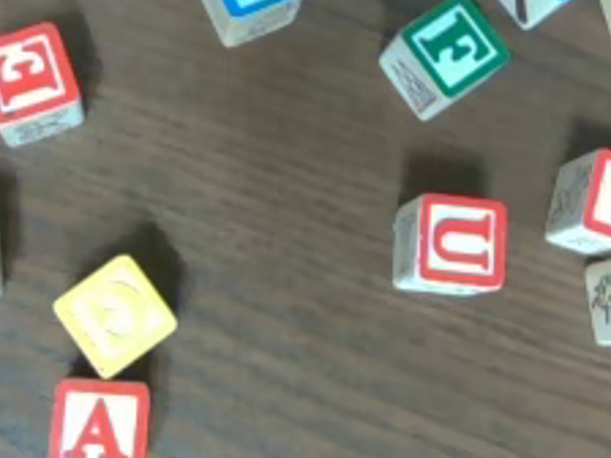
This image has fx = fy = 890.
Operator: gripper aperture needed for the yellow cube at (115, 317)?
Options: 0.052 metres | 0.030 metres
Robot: 0.030 metres
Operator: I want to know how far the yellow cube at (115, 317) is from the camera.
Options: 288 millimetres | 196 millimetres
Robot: 288 millimetres
